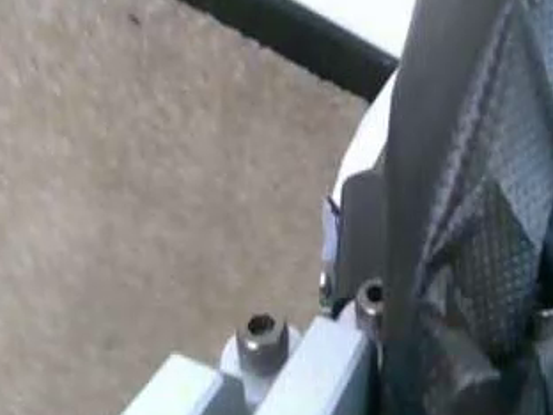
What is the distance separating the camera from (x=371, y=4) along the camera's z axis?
1.514ft

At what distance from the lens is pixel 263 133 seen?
496 mm

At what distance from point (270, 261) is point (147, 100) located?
13.5 centimetres

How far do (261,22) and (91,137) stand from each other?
0.15 meters

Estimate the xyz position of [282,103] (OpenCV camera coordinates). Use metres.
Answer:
(0.007, -0.069, 0.509)

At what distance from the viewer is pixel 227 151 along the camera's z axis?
1.576 ft

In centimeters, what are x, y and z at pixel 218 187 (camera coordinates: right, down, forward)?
(-4.4, -1.3, 47.0)

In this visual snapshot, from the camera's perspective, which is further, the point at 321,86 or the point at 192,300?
the point at 321,86

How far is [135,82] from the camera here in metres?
0.47

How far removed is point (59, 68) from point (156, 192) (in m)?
0.10

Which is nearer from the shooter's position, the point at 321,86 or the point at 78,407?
the point at 78,407

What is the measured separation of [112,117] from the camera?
0.46 m

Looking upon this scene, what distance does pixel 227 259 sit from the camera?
457 millimetres

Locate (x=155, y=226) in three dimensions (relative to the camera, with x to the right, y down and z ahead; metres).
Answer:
(-0.087, 0.010, 0.446)

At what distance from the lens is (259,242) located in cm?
47.1

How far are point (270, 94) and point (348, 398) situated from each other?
43.6cm

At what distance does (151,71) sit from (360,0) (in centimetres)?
17.3

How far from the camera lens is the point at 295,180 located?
496 millimetres

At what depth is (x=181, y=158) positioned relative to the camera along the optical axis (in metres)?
0.47

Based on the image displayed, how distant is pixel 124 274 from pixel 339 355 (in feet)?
1.19

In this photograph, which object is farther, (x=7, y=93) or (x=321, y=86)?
(x=321, y=86)
